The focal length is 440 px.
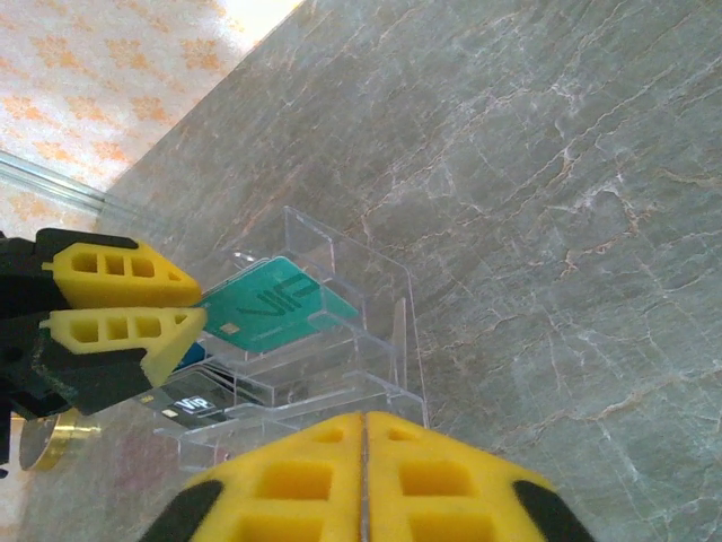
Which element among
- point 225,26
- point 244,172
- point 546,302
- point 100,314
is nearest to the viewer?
point 100,314

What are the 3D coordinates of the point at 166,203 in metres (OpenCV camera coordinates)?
(-0.263, -0.084, 0.580)

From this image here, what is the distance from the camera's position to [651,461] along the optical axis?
0.167 m

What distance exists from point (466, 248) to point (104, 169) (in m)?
0.761

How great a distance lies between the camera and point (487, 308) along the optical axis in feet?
0.759

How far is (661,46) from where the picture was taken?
0.213 m

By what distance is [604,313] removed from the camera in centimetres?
19.3

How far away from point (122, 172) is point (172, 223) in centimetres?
33.1

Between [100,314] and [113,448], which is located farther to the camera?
[113,448]

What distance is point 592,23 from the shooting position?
0.242 m

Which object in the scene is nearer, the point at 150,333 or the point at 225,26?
the point at 150,333

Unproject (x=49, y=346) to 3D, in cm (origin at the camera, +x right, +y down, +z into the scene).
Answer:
(-12.0, 3.0, 16.5)

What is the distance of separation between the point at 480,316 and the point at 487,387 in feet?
0.121

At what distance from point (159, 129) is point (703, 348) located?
732 millimetres

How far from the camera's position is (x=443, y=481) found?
2.84 inches

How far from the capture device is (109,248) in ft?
0.664

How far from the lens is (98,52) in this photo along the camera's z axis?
0.567 meters

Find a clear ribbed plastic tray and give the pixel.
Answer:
[401, 328]
